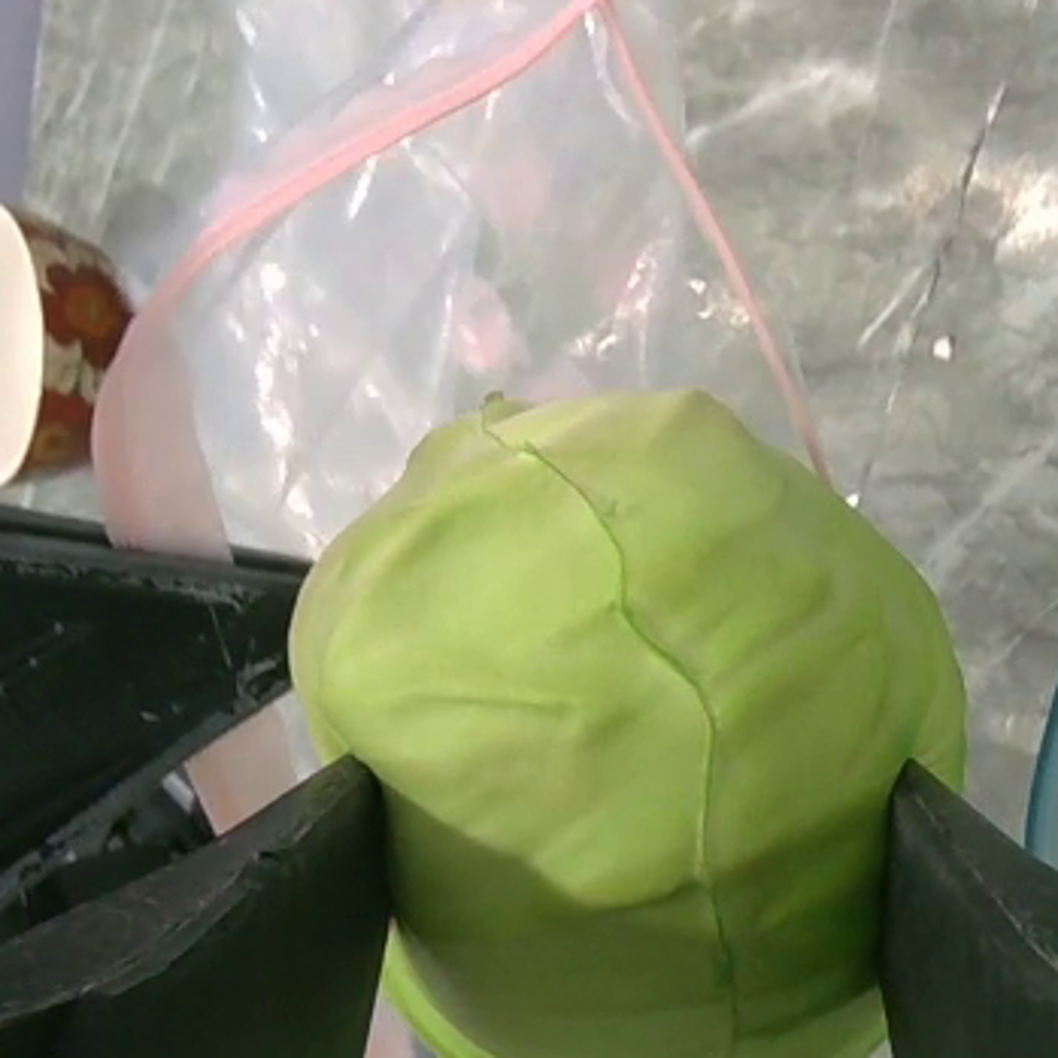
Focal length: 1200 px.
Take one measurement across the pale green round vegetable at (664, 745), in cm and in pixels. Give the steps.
Physical size ≈ 6.8 cm
Opposite edges: (388, 827), (952, 660)
Size in the image = √((952 − 388)² + (827 − 660)²) = 588 px
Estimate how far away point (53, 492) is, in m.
0.598
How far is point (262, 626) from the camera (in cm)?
17.8
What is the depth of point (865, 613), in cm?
13.2
